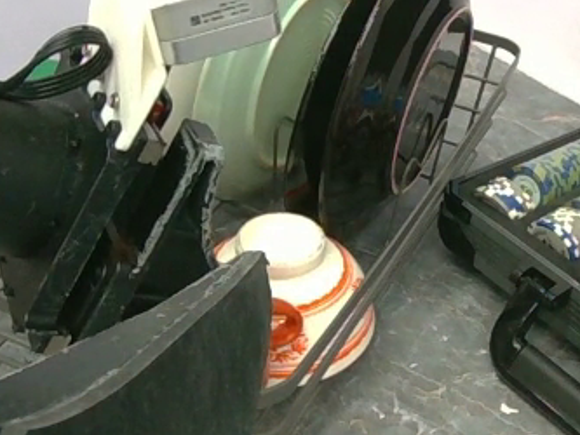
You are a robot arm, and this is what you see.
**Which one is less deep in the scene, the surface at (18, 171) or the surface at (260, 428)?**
The surface at (18, 171)

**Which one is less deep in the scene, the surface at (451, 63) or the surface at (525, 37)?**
The surface at (451, 63)

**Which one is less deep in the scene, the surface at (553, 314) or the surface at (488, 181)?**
The surface at (553, 314)

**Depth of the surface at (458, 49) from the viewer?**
50.2 centimetres

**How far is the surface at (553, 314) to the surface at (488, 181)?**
11.4 centimetres

